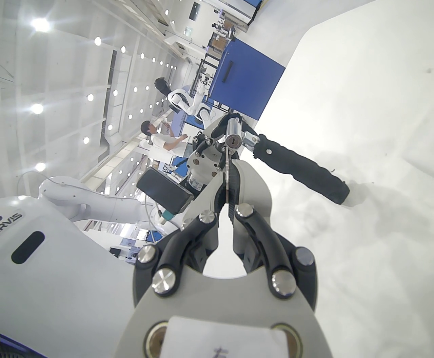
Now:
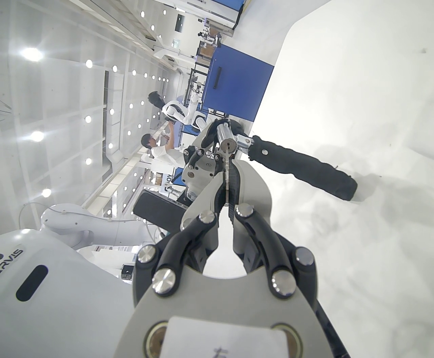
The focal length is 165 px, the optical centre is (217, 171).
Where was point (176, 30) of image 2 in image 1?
[190, 18]
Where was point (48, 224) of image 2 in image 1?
[46, 194]
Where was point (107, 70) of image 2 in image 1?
[115, 50]
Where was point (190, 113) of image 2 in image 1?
[195, 103]
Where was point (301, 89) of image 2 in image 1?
[309, 94]
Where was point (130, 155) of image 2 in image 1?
[129, 139]
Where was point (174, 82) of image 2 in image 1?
[182, 71]
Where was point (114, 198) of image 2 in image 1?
[108, 180]
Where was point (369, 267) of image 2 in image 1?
[352, 267]
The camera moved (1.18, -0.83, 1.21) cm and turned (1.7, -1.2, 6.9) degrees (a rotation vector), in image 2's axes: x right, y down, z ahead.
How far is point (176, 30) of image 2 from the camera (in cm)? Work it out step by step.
Same point in image 1: (190, 18)
Lens distortion: too large to triangulate
Depth by eye ≈ 551.6 cm
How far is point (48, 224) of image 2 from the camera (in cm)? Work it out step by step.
Same point in image 1: (46, 194)
Lens distortion: too large to triangulate
Depth by eye ≈ 41.2 cm
